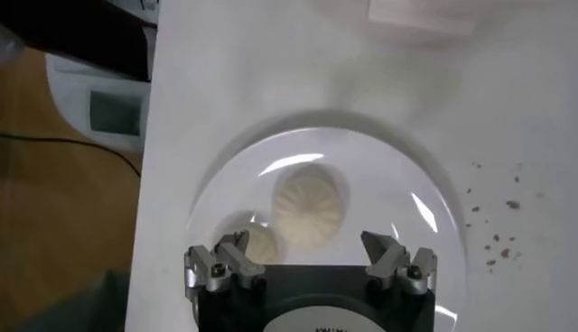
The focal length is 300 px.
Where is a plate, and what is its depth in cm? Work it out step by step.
Pixel: (396, 207)
Edges: (220, 168), (464, 256)
Apparent span = sqrt((464 - 220)**2 + (256 - 168)**2) = 259 px
Physical span ~ 29.1 cm
Depth = focal length * physical span / apparent span = 300 * 29.1 / 259 = 33.7 cm
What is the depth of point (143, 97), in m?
0.89
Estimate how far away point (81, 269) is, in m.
1.18
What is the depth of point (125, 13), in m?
0.79
